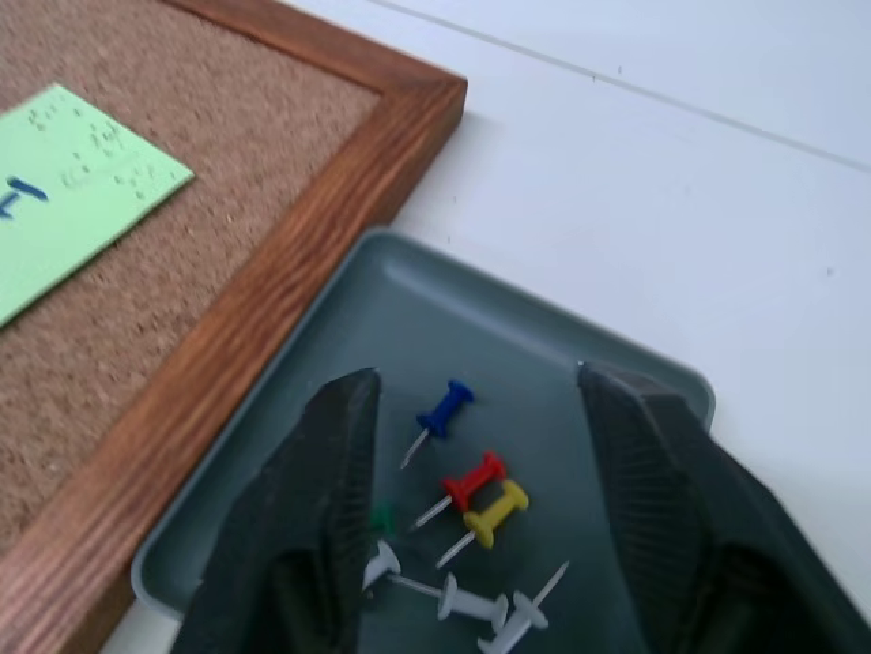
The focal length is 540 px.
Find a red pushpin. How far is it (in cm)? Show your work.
Location: (460, 489)
Opposite edges: (415, 529), (498, 457)
Apparent size = √((498 - 415)² + (529 - 457)²) = 110 px
Physical size ≈ 2.4 cm
Distance = focal length · physical size / apparent size = 540 · 2.4 / 110 = 11.8 cm
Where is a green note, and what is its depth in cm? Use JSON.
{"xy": [79, 177], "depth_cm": 13.0}
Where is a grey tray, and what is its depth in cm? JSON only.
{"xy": [403, 312], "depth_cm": 13.6}
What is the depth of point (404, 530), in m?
0.113
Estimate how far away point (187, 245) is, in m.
0.126
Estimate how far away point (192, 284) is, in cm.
12.2
